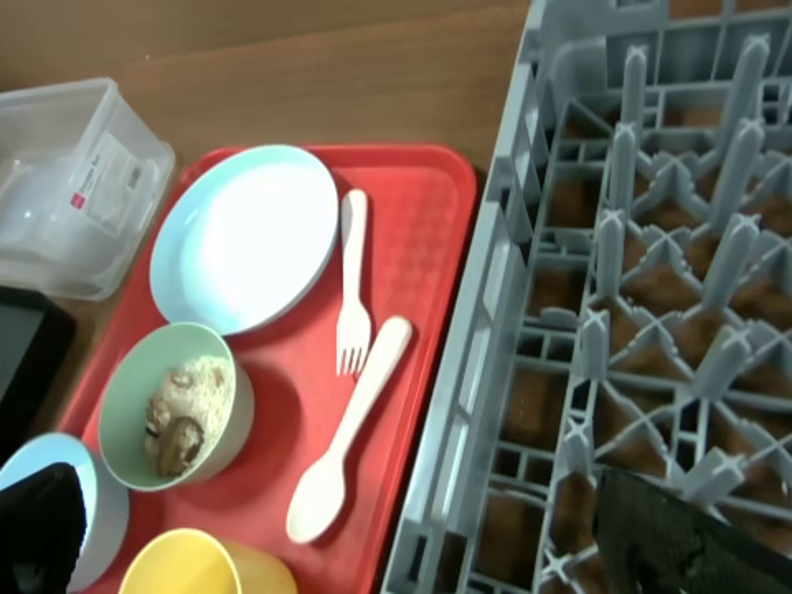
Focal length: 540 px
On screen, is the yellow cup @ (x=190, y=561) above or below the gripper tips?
below
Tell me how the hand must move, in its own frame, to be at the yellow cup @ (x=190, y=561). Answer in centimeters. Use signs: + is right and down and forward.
-8.5, 19.5, 14.2
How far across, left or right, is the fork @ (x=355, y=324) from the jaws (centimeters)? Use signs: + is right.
1.1
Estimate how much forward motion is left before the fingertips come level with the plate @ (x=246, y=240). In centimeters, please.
37.1
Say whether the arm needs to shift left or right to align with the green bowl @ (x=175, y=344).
left
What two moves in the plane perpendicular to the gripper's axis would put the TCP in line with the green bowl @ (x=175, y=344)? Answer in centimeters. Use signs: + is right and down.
-12.5, 13.1
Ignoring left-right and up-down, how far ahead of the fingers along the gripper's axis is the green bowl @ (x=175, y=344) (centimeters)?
28.2
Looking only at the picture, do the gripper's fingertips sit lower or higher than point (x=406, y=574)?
higher
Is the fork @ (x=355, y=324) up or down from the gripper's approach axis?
down
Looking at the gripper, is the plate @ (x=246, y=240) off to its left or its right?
left
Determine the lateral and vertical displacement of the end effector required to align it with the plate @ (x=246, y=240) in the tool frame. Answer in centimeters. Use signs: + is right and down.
-8.2, 7.8
